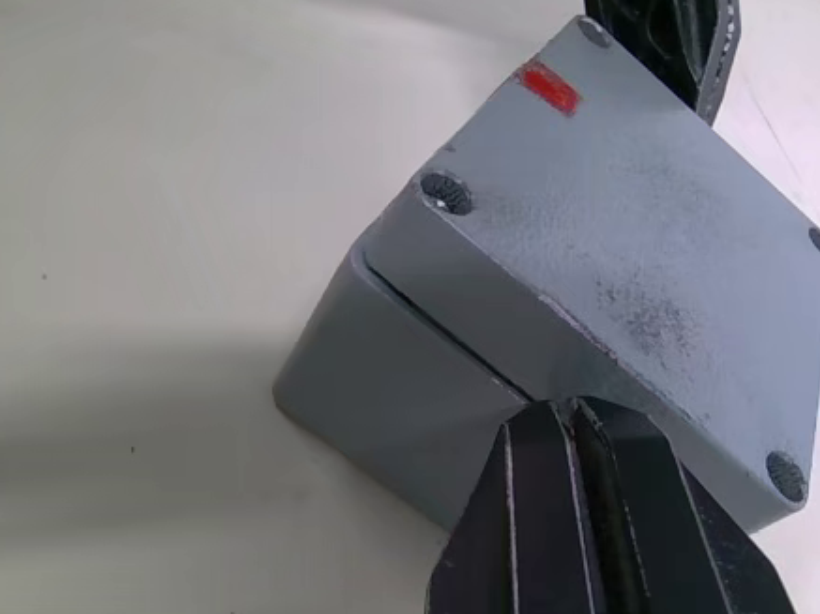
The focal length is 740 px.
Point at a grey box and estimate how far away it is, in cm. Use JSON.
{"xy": [625, 265], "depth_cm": 11.2}
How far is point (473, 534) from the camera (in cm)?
6.9
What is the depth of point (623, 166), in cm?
12.8
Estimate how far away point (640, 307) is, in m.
0.11
